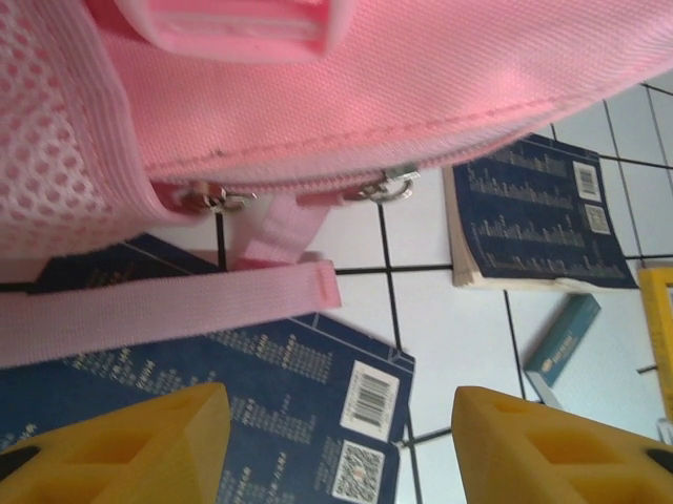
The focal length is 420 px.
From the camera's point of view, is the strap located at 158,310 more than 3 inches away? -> Yep.
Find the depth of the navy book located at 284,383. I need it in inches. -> Roughly 8 inches.
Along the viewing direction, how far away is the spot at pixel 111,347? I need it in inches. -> Roughly 6 inches.
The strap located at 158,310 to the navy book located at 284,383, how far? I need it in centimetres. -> Roughly 7 centimetres.
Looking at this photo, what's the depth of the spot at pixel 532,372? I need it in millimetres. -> Roughly 283 millimetres.
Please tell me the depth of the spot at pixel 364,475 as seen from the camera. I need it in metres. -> Roughly 0.21 metres.
